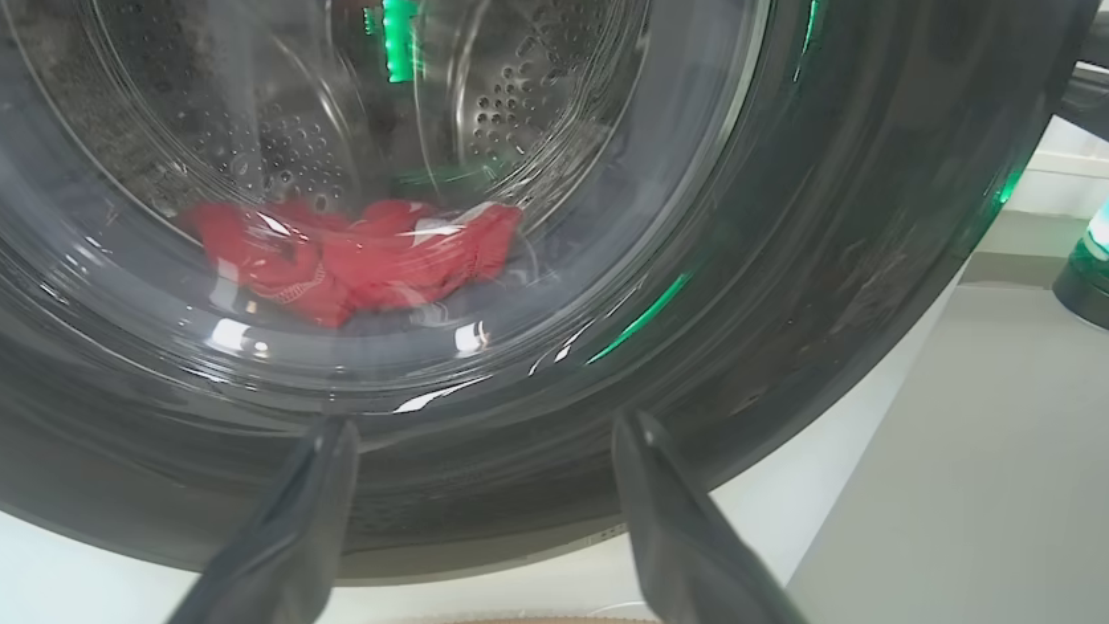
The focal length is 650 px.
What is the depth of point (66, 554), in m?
0.337
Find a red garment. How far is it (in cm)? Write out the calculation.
Location: (386, 261)
Edge pixels: (217, 266), (505, 260)
Size in pixels = sqrt((505 - 217)^2 + (266 - 260)^2) = 288 px
Real size: about 13.9 cm
Distance from the camera = focal length * real size / size in pixels = 650 * 13.9 / 288 = 31.4 cm
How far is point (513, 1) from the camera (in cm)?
27.3
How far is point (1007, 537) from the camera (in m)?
0.648
